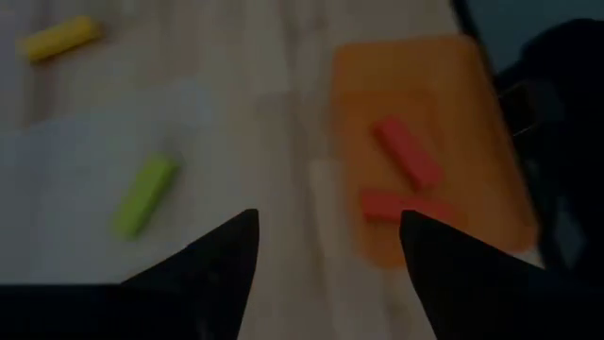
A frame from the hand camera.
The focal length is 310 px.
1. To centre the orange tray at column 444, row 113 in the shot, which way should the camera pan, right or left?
right
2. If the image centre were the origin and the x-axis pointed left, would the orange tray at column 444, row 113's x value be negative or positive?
negative
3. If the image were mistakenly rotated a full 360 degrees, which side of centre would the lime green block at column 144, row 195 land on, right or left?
left
